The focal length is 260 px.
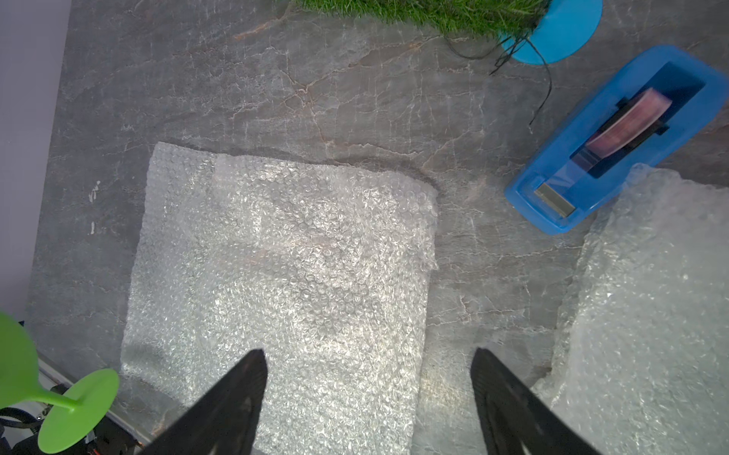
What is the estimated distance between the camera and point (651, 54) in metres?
0.156

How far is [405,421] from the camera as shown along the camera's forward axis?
0.239m

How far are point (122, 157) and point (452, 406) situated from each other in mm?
535

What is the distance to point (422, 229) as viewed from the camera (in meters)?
0.242

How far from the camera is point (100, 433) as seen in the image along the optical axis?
37.6 centimetres

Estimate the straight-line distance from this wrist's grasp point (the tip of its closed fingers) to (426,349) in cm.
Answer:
16.2

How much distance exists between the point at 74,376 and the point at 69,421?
7.66 inches

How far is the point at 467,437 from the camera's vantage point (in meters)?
0.222

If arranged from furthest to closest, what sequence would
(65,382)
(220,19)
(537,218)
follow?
(65,382) → (220,19) → (537,218)

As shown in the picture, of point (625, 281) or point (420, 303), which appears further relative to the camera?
point (420, 303)

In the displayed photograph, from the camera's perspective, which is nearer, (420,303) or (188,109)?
(420,303)

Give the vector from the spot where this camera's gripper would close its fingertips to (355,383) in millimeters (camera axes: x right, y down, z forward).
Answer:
(-12, 101, 161)

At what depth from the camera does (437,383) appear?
23.2 centimetres

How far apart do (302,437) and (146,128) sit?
0.436 metres

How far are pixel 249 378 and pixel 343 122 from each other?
0.239 metres

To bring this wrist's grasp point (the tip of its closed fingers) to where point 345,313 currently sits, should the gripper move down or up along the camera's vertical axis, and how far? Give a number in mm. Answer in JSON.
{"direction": "down", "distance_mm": 37}

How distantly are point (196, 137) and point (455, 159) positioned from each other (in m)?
0.329

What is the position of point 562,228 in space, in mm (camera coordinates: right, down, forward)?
(143, 5, 187)

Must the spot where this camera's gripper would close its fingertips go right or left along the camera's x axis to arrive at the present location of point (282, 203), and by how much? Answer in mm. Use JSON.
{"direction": "left", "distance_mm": 96}

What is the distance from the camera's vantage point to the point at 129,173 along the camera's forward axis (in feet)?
1.248

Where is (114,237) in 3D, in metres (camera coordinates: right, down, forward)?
(-0.381, 0.023, 0.386)

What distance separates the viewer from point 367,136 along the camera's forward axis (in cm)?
26.3

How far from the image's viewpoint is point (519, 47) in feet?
0.715

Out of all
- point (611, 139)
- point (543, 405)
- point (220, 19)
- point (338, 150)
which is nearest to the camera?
point (543, 405)

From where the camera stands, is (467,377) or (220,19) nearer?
(467,377)

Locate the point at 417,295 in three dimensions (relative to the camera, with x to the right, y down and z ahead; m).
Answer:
(0.048, 0.065, 0.241)

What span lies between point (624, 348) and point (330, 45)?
14.15 inches
